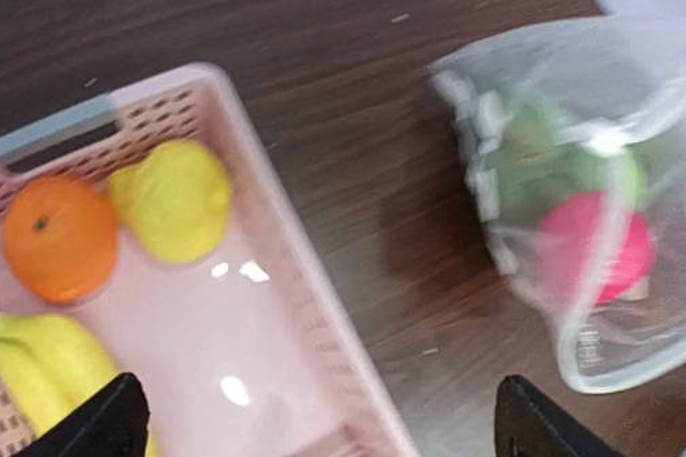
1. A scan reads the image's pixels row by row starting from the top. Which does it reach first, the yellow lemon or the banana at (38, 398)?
The yellow lemon
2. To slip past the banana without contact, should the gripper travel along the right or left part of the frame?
Right
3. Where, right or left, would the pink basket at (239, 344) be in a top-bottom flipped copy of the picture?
Left
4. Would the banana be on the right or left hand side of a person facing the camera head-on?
Right
